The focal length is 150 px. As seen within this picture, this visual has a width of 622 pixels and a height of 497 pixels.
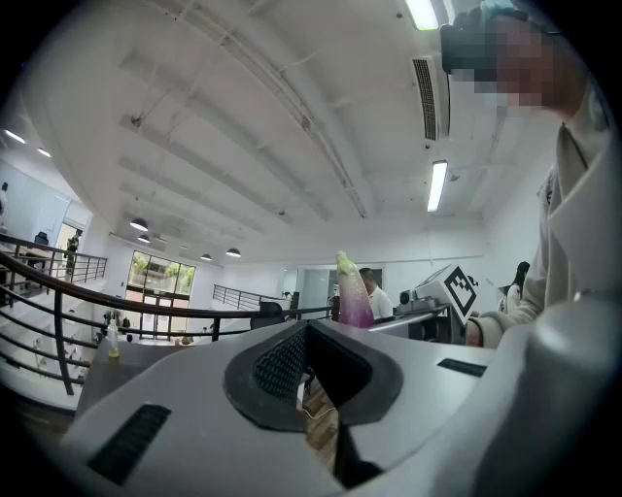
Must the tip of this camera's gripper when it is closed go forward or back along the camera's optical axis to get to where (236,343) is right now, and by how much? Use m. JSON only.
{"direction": "back", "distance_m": 0.044}

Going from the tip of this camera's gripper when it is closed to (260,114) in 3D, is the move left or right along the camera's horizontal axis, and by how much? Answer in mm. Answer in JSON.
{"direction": "left", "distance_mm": 710}

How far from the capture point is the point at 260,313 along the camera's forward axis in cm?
148.0

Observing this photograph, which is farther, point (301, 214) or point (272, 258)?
point (272, 258)

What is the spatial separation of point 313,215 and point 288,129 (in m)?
2.739

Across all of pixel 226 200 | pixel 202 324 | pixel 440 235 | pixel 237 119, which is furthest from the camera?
pixel 202 324

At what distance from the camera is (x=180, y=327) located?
4.821 m

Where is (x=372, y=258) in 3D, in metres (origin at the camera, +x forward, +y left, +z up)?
(3.338, -1.582, -0.310)

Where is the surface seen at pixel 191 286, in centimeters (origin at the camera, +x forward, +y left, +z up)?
(603.3, 570.3, -204.4)

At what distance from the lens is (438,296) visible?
0.469 feet

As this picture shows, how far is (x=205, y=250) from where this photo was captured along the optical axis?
21.240 feet

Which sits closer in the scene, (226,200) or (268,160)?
(268,160)

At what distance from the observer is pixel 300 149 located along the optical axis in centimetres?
232.9

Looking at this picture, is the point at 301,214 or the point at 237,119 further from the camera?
the point at 301,214

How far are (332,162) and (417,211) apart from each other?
2440mm

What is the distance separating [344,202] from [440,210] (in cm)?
230.7

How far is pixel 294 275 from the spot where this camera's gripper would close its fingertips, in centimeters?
579.1

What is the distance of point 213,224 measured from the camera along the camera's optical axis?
5188 mm

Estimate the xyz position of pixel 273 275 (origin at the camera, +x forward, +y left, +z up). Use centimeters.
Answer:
(517.4, 121.0, -106.8)

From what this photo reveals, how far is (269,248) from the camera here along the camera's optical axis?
5.441 m

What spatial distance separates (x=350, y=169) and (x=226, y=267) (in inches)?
271.71

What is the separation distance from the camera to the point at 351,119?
5.281 ft

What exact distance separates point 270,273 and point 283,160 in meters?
3.875

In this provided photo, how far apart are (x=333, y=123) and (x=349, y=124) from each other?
239 millimetres

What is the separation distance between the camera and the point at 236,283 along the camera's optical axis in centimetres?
610.5

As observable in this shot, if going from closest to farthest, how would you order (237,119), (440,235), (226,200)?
(237,119), (440,235), (226,200)

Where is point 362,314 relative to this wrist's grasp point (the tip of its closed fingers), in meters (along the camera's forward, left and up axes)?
(0.045, -0.057, -0.028)
